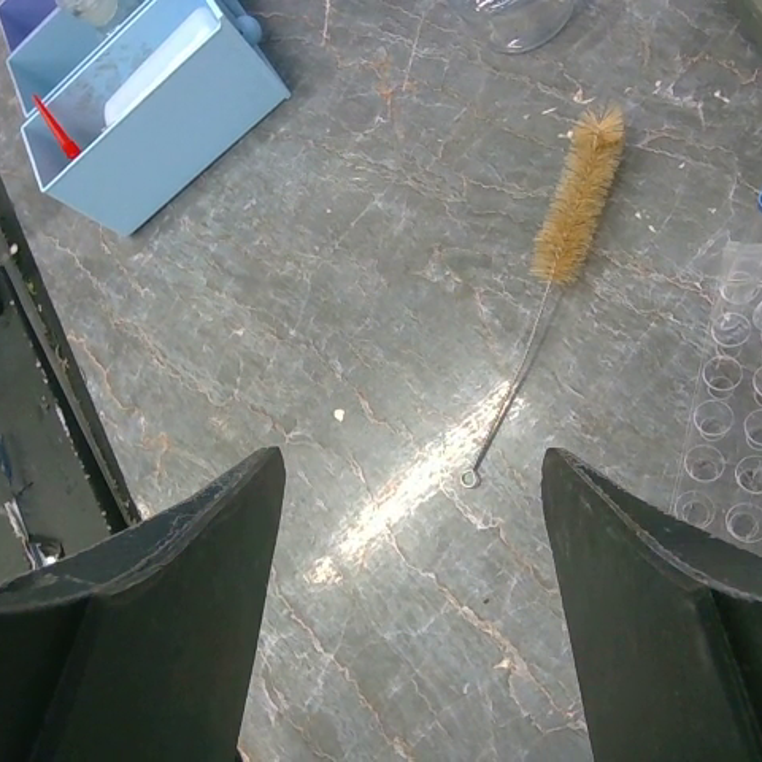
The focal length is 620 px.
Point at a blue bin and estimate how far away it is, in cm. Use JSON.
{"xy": [223, 88], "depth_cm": 41.2}
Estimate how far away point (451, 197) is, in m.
0.36
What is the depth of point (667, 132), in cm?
32.2
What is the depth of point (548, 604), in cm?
28.6
